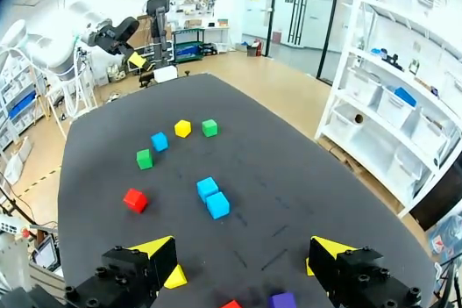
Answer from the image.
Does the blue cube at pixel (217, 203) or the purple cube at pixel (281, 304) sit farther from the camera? blue cube
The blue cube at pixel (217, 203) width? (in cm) 3
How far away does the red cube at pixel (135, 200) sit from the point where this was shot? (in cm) 28
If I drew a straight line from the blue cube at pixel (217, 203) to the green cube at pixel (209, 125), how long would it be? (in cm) 22
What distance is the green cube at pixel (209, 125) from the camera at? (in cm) 44
